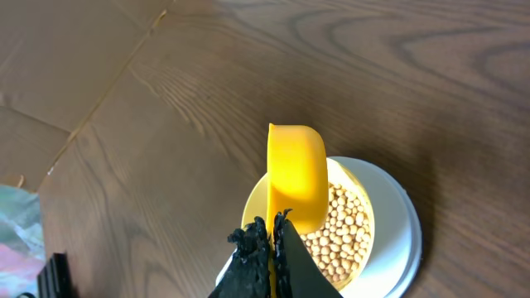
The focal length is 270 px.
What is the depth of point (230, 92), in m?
0.482
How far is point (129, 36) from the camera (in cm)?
78.2
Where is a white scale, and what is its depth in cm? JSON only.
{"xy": [383, 281], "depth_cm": 21.4}
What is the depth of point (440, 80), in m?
0.290
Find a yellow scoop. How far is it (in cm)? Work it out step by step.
Location: (296, 170)
Opposite edges: (268, 178), (327, 180)
Apparent span = sqrt((327 - 268)^2 + (180 - 178)^2) = 59 px
True span: about 3.0 cm
Distance from the camera = focal length * true span / apparent span = 270 * 3.0 / 59 = 13.7 cm
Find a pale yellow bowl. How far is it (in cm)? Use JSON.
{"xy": [341, 177], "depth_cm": 23.9}
